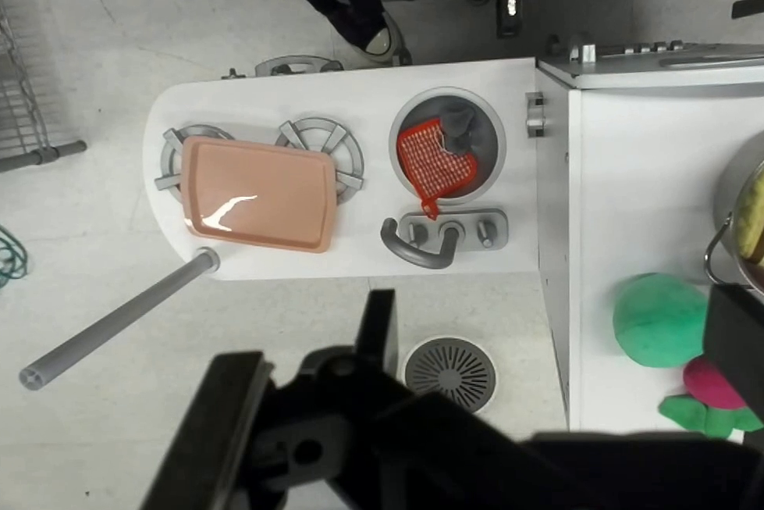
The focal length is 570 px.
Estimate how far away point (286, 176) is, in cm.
80.7
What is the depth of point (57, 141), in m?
1.348
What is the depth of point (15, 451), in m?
1.675
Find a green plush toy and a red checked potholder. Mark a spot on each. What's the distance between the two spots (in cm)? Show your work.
Green plush toy: at (658, 317), depth ≈ 39.1 cm
Red checked potholder: at (439, 171), depth ≈ 82.2 cm
Offset in the image plane ≈ 22.3 cm
Depth offset = 82.2 - 39.1 = 43.1 cm
Total distance = √(offset in the image plane² + depth offset²) = √(22.3² + 43.1²) = 48.5 cm
